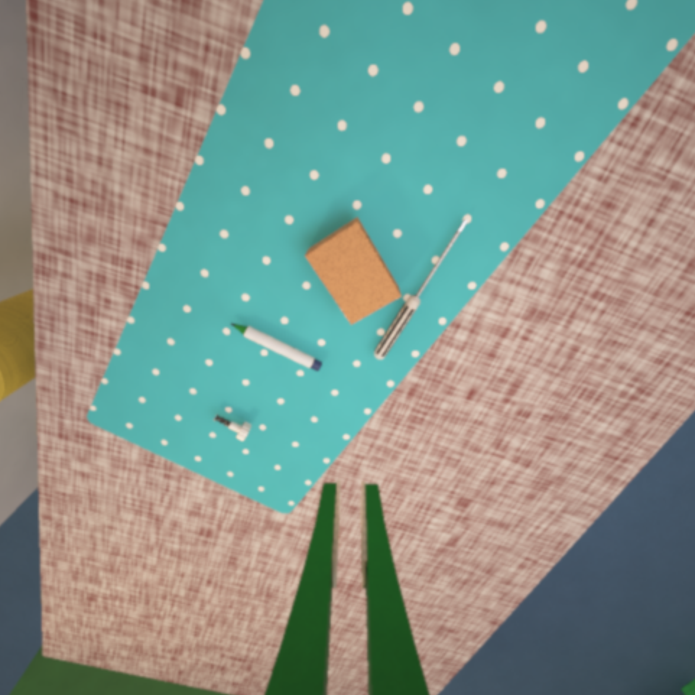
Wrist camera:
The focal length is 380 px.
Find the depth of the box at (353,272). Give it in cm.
The camera is 31.2 centimetres from the box at (353,272).
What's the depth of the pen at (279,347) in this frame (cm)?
Its depth is about 36.4 centimetres.
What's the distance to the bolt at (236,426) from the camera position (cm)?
That's 40.5 centimetres.
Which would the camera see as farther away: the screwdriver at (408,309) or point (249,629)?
Point (249,629) is the farther one.
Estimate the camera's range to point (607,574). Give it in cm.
I'd say 152.8 centimetres.
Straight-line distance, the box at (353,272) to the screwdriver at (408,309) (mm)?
Looks like 64 millimetres.
